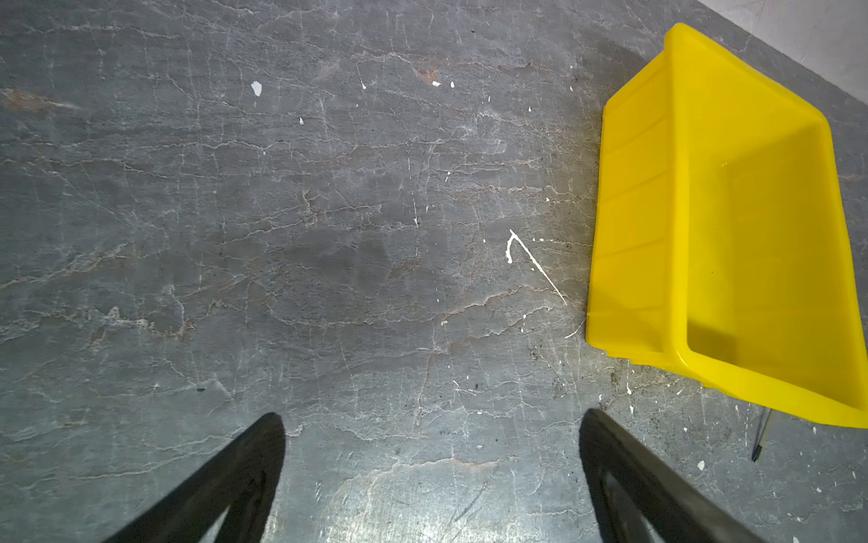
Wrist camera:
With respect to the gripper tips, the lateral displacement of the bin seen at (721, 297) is 0.274 meters right.
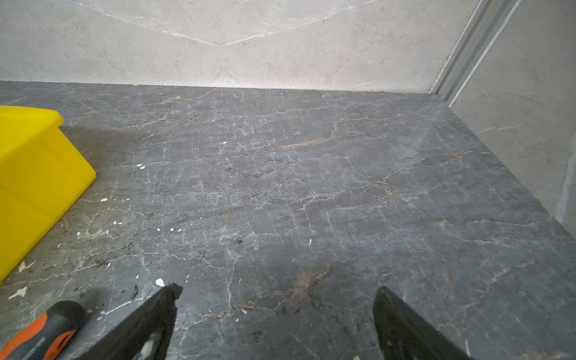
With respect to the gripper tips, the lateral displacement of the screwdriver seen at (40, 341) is 0.146 meters left.
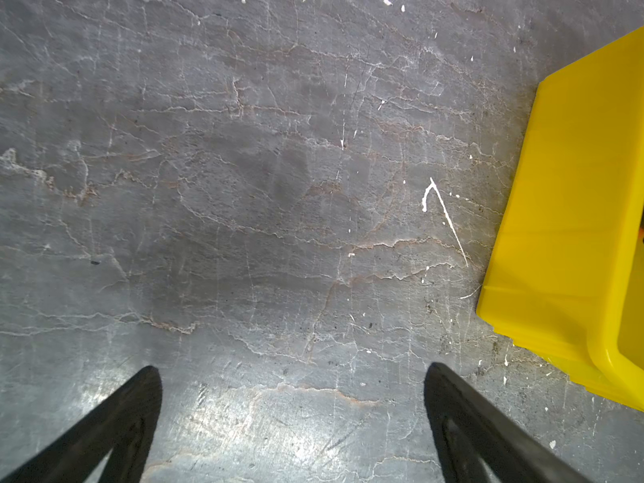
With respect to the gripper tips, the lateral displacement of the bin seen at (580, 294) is 0.162 meters right.
